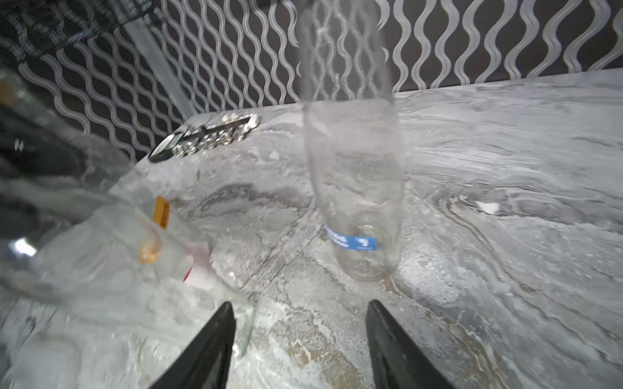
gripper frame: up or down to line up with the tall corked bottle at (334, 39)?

Up

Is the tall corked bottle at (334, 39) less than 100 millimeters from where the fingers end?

No

